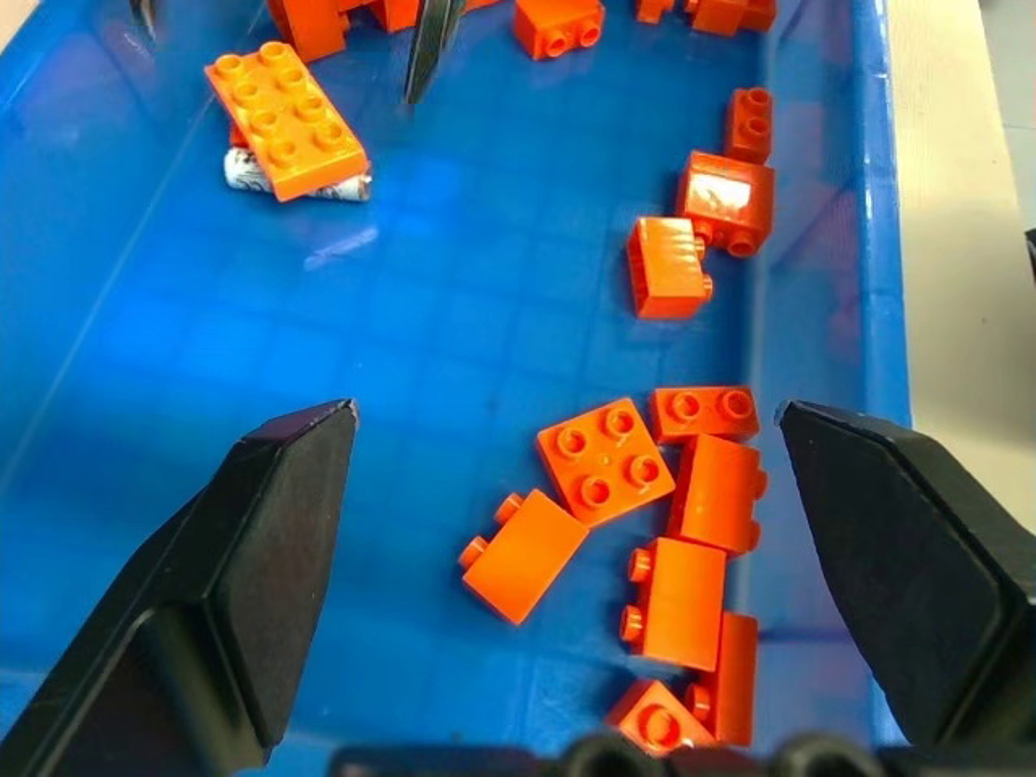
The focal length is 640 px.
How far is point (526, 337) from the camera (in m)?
0.197
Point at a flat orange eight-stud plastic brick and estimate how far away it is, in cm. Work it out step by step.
Position in the image: (287, 123)
Opposite edges: (246, 143), (325, 95)
Size in pixels = sqrt((325 - 246)**2 + (143 - 95)**2) = 92 px
Actual size ~ 2.9 cm
Distance from the camera = focal length * actual size / size in pixels = 640 * 2.9 / 92 = 20.2 cm
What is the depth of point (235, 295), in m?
0.195
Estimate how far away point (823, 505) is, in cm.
8.8
